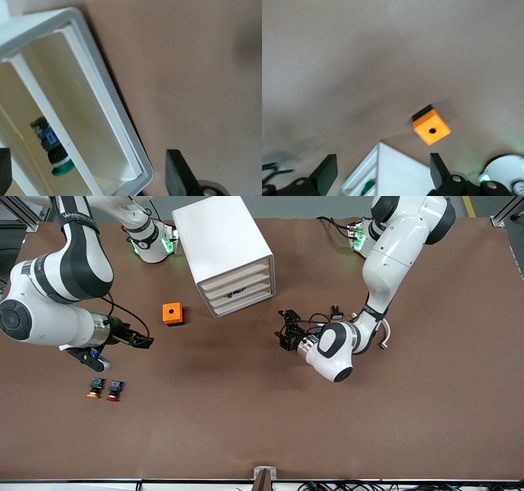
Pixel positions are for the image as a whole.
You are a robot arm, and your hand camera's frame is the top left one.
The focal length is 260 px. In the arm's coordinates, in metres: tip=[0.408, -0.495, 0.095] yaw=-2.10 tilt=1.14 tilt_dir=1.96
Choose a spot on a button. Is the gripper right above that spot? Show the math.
Button: pixel (54, 147)
Where the gripper would land: (196, 80)
Offset right in the image: about -0.097 m
Offset up in the image: about -0.168 m
Image right, in the arm's axes = (cos(yaw), sin(yaw)) = (cos(-2.10), sin(-2.10)) = (-0.505, -0.863)
Image up, in the arm's axes = (-sin(yaw), cos(yaw)) = (0.863, -0.505)
Move = offset right * image right + offset up * image up = -0.097 * (-0.505, -0.863) + (-0.168) * (0.863, -0.505) = (-0.096, 0.169) m
Goal = tip + move = (0.408, -0.495) + (-0.096, 0.169) = (0.312, -0.326) m
Length of the move = sqrt((-0.096)^2 + 0.169^2) = 0.194 m
Lined up (within 0.02 m)? 0.194 >= 0.02, so no
